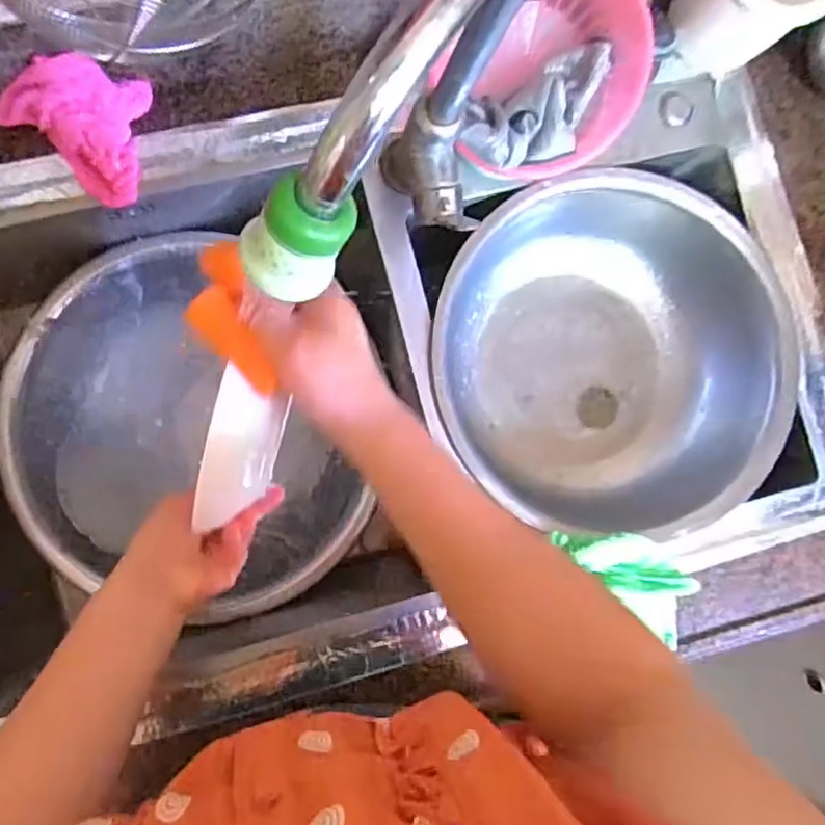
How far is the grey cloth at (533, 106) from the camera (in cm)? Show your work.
Edges: (458, 139), (611, 62)
Physical size ≈ 14.2 cm
Size in the image = √((611 − 458)² + (139 − 62)²) = 171 px
Focal length ≈ 640 px
Distance = focal length × physical size ÷ size in the image = 640 × 14.2 ÷ 171 = 53.1 cm
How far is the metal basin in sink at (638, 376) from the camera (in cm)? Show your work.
Edges: (614, 169), (614, 533)
Physical size ≈ 36.0 cm
Size in the image = 533 − 169 = 364 px
Distance = focal length × physical size ÷ size in the image = 640 × 36.0 ÷ 364 = 63.3 cm
